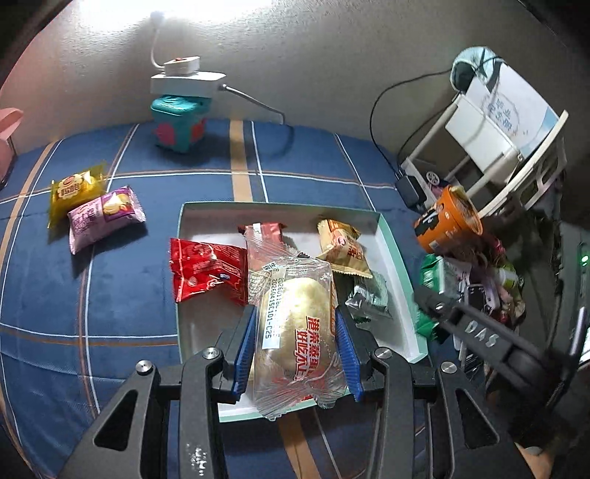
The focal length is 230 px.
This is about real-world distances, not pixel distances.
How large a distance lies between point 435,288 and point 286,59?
415 mm

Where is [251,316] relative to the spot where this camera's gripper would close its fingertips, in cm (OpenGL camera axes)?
(-2.0, 0.4, 2.5)

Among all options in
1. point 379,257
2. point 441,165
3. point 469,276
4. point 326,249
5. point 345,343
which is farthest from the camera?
point 441,165

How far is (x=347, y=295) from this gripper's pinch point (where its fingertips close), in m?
0.141

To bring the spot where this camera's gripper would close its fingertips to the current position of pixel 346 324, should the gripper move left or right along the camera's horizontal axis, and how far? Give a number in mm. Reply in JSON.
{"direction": "right", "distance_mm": 24}

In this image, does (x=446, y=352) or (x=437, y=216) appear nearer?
(x=446, y=352)

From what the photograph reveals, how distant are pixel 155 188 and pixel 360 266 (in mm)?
283

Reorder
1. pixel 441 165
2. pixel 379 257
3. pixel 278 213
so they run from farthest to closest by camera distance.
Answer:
1. pixel 441 165
2. pixel 379 257
3. pixel 278 213

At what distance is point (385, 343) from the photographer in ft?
0.865

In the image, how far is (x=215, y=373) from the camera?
71 mm

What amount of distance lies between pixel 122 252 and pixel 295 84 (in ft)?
1.323

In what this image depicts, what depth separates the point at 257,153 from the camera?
0.353 metres

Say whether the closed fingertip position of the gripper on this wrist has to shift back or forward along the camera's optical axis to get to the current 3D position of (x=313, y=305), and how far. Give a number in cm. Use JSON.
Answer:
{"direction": "back", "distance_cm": 2.2}

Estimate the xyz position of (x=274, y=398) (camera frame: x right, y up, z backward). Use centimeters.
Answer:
(-1.0, -7.3, -9.7)

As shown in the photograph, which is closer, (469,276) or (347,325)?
(347,325)

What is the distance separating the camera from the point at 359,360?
73mm

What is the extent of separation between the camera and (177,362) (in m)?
0.182

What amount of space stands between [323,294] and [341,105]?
459 millimetres

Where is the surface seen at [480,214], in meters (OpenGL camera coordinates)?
(0.391, 0.080, -0.351)

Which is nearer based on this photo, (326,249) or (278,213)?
(326,249)

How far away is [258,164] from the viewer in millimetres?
341

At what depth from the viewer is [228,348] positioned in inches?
3.16

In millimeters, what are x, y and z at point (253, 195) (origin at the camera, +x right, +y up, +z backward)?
(-56, 79, -305)

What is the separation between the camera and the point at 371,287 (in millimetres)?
257

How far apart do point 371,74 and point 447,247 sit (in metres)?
0.383

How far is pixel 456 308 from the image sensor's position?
10.3 cm

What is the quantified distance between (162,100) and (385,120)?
1.589 feet
